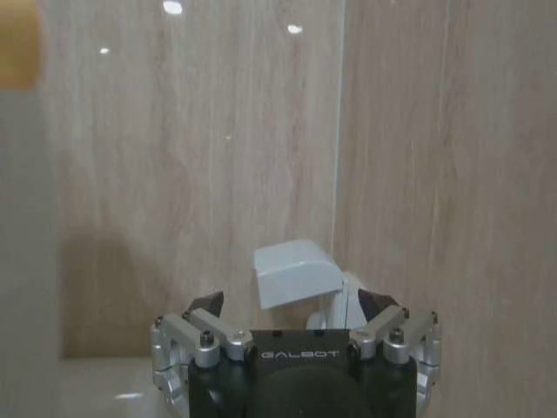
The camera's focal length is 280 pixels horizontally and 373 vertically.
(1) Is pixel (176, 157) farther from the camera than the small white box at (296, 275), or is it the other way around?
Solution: pixel (176, 157)
